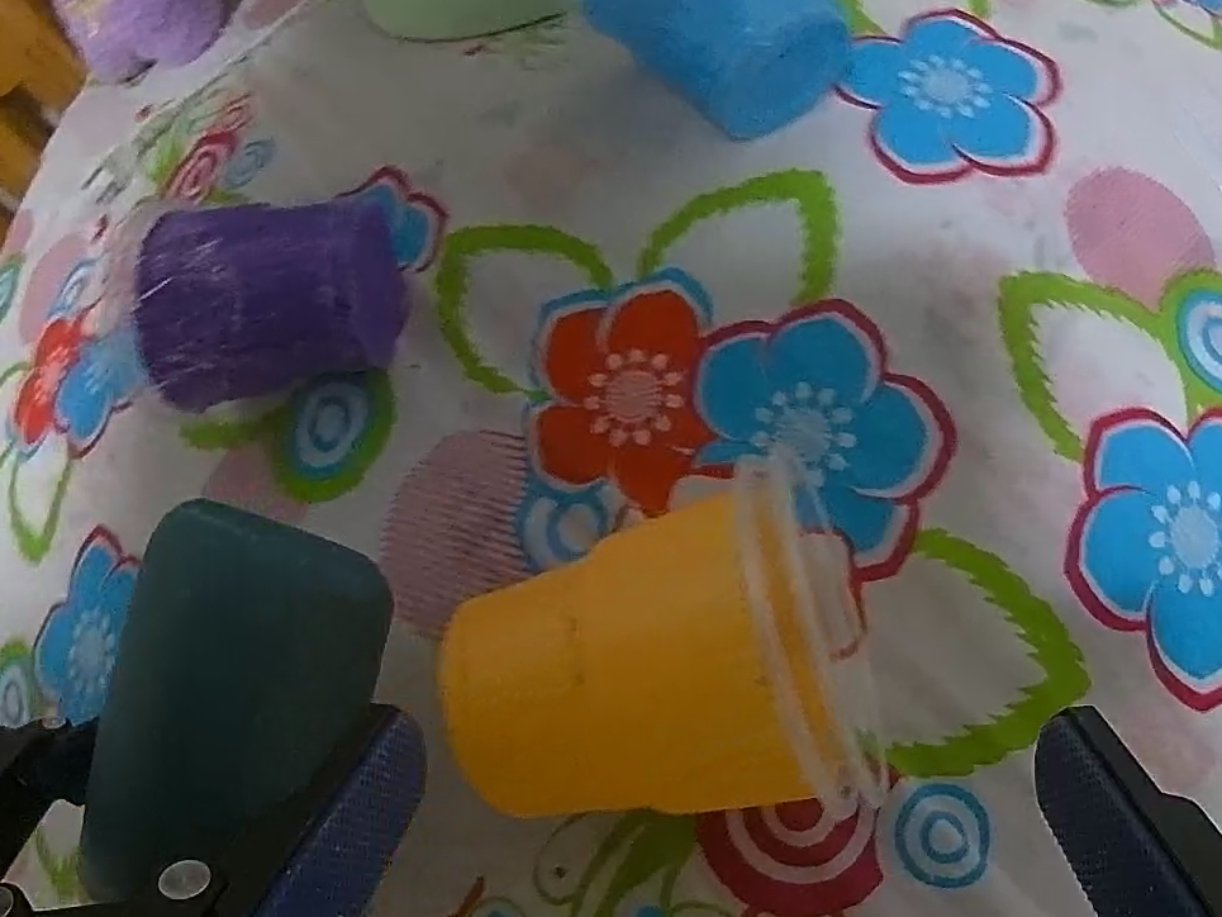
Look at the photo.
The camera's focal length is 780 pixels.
> Left or right: which way does the orange cup at (688, 668) travel to reach the purple plush toy at (161, 4) in this shot?
left
> how far and which way, in camera directions (left/right, up/down, forward/back), is the purple cup at (252, 302) from the purple plush toy at (161, 4)? (Unit: millimetres)
right by 182 / down by 219 / back by 96
> The purple plush toy at (161, 4) is the goal; which way does the orange cup at (688, 668) move relative to the camera: farther or closer?
farther
> In the camera image, is the orange cup at (688, 668) up or down from the purple cup at (252, 302)?
down
> Is the measured width of the orange cup at (688, 668) above 40 millimetres? True or false?
True.
